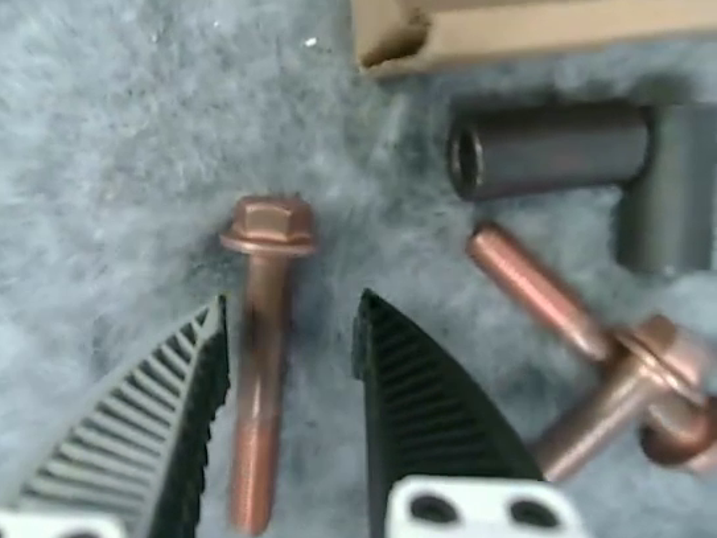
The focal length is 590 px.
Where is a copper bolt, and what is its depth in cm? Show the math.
Pixel: (260, 380)
Opposite edges: (268, 196), (268, 521)
Size in pixels = 521 - 196 = 325 px
Real size ≈ 7.2 cm
Distance from the camera = focal length × real size / size in pixels = 590 × 7.2 / 325 = 13.1 cm
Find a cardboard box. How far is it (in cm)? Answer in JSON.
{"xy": [506, 25], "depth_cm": 9.0}
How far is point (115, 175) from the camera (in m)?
0.13
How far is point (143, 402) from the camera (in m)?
0.10
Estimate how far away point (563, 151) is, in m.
0.12
